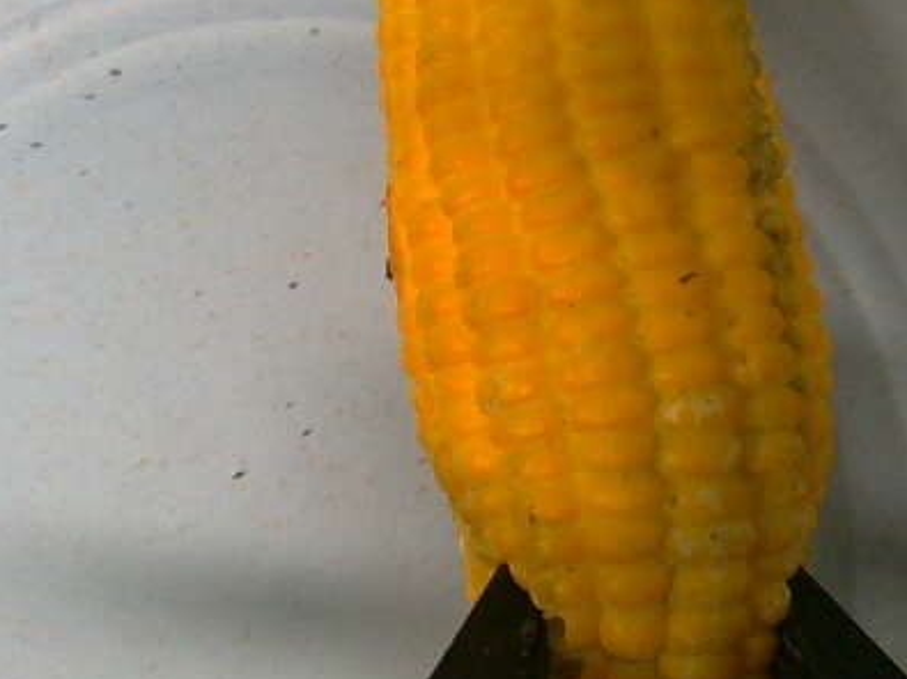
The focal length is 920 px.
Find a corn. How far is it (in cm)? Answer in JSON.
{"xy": [618, 349], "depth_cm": 8.1}
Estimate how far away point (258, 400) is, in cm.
13.0
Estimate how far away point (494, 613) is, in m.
0.083
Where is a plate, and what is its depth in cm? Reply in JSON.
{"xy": [138, 597], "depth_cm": 13.1}
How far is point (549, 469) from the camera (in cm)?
8.2
